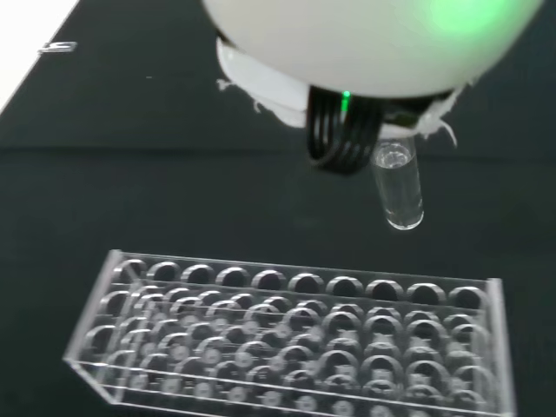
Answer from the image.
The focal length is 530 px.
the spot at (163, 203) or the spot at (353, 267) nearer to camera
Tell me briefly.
It looks like the spot at (353, 267) is nearer.
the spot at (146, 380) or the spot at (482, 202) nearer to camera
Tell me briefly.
It looks like the spot at (146, 380) is nearer.
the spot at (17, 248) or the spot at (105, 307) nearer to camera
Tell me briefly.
It looks like the spot at (105, 307) is nearer.
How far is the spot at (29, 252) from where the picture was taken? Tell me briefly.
It's roughly 0.470 m from the lens.
